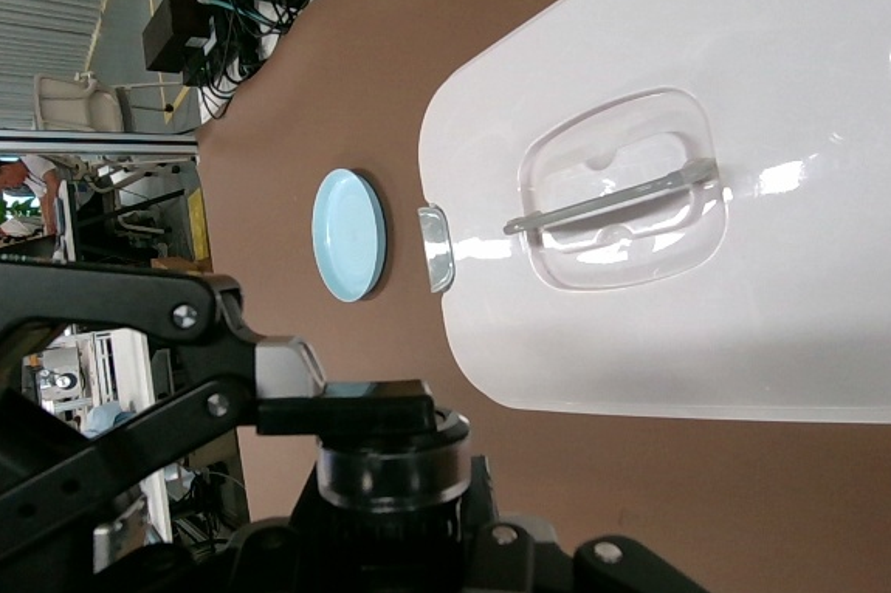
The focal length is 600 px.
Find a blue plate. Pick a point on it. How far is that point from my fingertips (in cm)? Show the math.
Where the fingertips would meet: pixel (401, 488), depth: about 16.4 cm
Blue plate: pixel (349, 222), depth: about 83.7 cm
Forward = object depth - fingertip depth = 83.7 - 16.4 = 67.3 cm
Right of the fingertips: about -11.7 cm
Down from the fingertips: about -12.7 cm
Total distance = sqrt(forward^2 + right^2 + down^2) = sqrt(67.3^2 + (-11.7)^2 + (-12.7)^2) = 69.5 cm
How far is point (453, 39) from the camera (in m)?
0.649
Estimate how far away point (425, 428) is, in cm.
12.4
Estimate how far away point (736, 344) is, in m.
0.280
